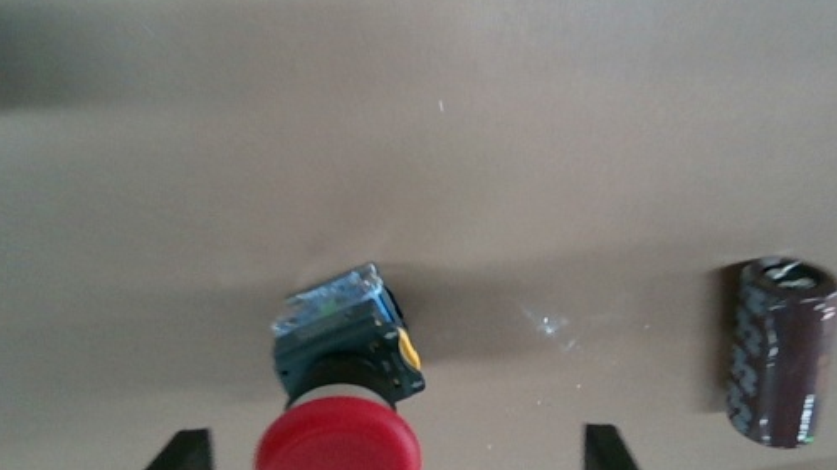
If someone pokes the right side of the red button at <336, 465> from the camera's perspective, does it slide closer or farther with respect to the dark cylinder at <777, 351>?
farther
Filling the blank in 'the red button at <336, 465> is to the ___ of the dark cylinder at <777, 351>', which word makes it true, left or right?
left
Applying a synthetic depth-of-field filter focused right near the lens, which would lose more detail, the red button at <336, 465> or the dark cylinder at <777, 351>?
the dark cylinder
